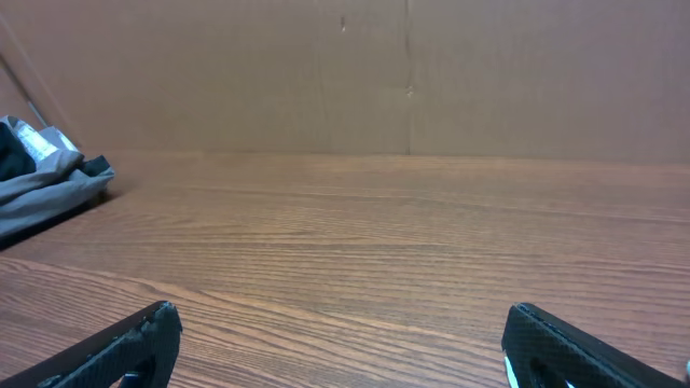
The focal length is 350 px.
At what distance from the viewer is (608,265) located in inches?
13.51

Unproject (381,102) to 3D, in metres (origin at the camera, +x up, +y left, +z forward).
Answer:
(0.153, -0.067, 0.595)

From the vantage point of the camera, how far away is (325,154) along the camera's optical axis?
2.209 ft

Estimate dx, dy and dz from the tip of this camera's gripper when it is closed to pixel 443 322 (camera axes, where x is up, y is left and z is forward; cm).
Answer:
(-7.9, -8.9, 21.1)

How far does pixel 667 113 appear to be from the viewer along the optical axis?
1.584 ft

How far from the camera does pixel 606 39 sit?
0.461m

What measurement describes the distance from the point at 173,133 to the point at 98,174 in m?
0.226

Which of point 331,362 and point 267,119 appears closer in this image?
point 331,362

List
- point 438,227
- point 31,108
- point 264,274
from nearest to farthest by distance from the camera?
point 264,274, point 438,227, point 31,108

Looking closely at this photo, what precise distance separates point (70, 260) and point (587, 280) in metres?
0.594

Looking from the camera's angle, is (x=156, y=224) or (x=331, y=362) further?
(x=156, y=224)

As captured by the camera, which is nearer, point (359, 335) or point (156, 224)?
point (359, 335)

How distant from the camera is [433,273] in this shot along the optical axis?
1.183 ft

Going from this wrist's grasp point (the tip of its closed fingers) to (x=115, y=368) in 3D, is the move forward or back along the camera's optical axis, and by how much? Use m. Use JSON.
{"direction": "back", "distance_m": 0.025}

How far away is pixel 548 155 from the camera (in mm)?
559

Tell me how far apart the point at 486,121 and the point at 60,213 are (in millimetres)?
703

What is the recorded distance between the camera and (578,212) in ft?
1.396

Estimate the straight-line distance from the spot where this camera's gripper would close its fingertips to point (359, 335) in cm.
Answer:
22.7

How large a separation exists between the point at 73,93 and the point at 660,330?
106.3cm

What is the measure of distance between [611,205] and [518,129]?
0.579 ft

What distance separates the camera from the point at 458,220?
1.435ft

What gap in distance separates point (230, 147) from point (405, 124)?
371 millimetres

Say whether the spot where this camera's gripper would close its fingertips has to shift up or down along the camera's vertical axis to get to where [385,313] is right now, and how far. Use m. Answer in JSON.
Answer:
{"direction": "down", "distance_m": 0.076}

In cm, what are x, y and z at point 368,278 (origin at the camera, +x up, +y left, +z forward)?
(-8.9, -2.7, 36.4)

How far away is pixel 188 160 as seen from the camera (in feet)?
2.379

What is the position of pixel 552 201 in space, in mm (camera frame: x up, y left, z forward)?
(-11, -276, 455)

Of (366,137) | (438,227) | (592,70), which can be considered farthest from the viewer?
(366,137)
